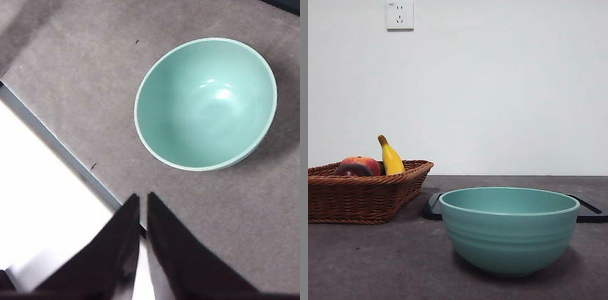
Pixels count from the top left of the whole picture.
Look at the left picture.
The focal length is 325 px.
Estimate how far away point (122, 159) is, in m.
0.348
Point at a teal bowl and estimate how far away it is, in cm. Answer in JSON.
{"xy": [205, 103], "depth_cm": 32.7}
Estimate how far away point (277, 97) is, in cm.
30.3
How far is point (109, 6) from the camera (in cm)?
43.1
